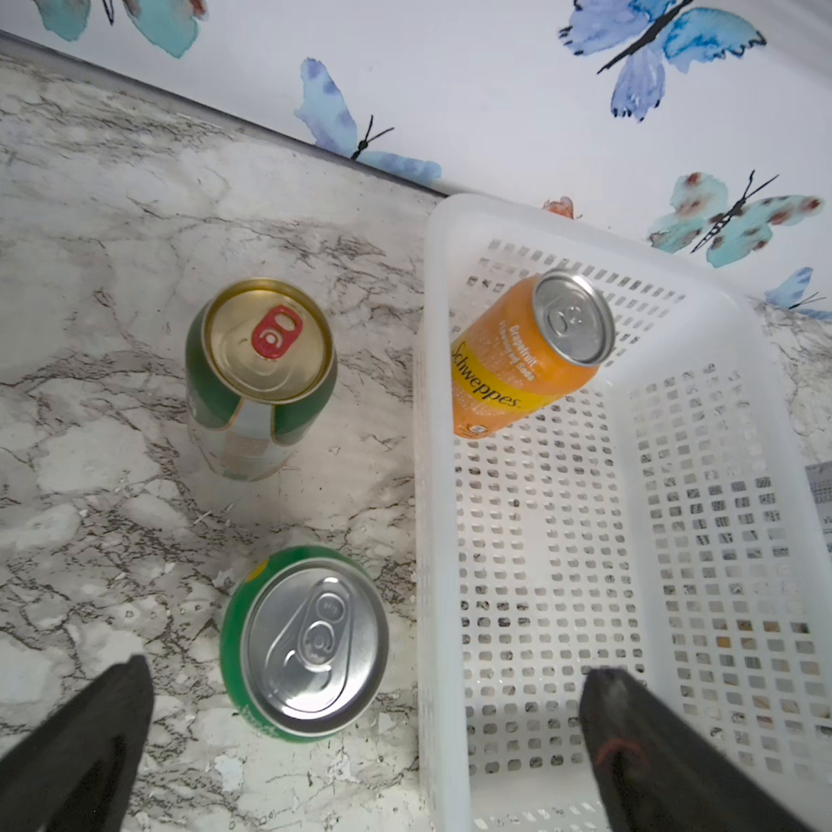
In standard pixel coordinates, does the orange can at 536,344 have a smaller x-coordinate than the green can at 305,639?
no
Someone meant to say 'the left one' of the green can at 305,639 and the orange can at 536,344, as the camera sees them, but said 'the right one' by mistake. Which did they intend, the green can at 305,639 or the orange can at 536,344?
the green can
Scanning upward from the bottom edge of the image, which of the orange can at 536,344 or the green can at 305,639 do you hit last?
the orange can
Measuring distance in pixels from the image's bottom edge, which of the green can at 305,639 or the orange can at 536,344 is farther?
the orange can
